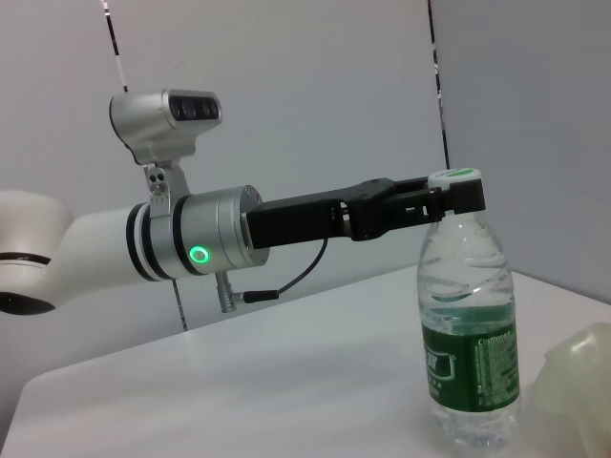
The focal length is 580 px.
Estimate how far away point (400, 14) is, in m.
0.766
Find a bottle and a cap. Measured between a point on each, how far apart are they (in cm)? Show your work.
Bottle: pixel (465, 283), depth ~ 37.6 cm
Cap: pixel (442, 178), depth ~ 37.1 cm
Difference in the image plane ~ 7.0 cm
Depth difference = 37.6 - 37.1 = 0.5 cm
Straight-line distance = sqrt(difference in the image plane**2 + depth difference**2) = sqrt(7.0**2 + 0.5**2) = 7.0 cm
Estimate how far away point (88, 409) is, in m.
0.583
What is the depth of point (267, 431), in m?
0.488
